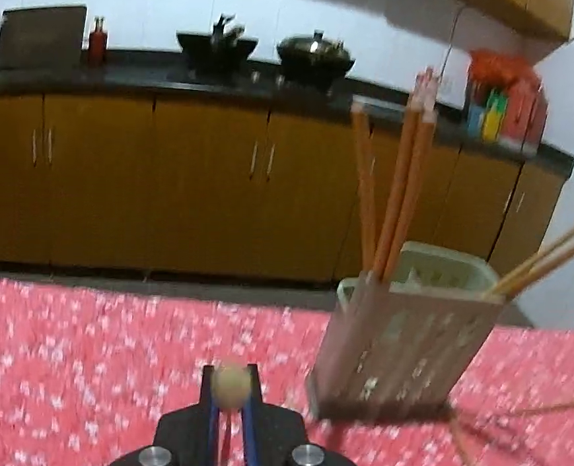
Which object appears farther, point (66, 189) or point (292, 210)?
point (292, 210)

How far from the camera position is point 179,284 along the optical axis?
1547 millimetres

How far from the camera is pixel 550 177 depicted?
5.542ft

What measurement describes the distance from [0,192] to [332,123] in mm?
1222

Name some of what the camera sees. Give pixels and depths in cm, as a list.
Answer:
- perforated utensil holder [403,344]: 29.0 cm
- red floral tabletop [0,377]: 26.6 cm
- pale chopstick [232,385]: 10.7 cm

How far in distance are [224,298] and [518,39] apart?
2214 mm

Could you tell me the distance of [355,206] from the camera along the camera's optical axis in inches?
61.16

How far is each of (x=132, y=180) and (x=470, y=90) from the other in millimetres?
1760

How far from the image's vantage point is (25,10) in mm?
1347

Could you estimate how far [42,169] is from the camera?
1.216 m

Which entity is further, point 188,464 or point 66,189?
point 66,189

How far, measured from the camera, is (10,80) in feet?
3.686

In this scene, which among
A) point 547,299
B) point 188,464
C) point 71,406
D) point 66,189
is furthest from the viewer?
point 547,299

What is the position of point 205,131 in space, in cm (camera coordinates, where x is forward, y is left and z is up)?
(130.3, 26.3, 34.3)

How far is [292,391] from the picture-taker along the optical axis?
343 millimetres

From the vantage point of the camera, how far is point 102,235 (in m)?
1.383

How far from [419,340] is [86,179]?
1.290 metres

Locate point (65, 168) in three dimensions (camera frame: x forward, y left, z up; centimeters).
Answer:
(123.9, 75.1, 24.1)
